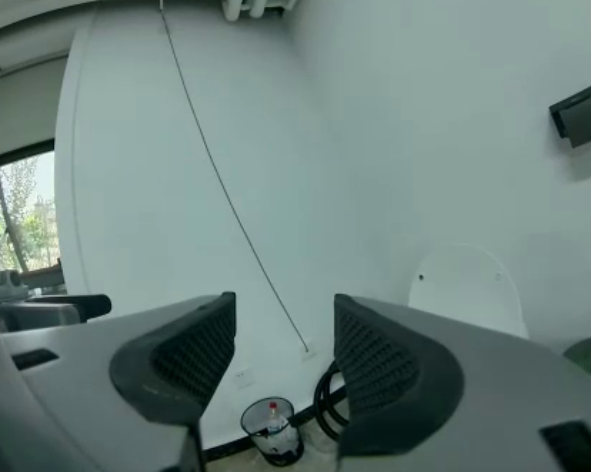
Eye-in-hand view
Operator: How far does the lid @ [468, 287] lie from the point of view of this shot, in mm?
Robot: 564 millimetres.
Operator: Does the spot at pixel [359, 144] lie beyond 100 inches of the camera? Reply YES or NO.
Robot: NO.
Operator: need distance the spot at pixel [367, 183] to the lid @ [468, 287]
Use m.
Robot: 0.801 metres.
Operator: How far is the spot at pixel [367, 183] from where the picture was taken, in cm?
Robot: 120.7 centimetres.
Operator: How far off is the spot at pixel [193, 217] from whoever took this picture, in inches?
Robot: 36.1 inches.
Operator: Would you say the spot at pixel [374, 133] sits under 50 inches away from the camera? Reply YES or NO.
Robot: YES.
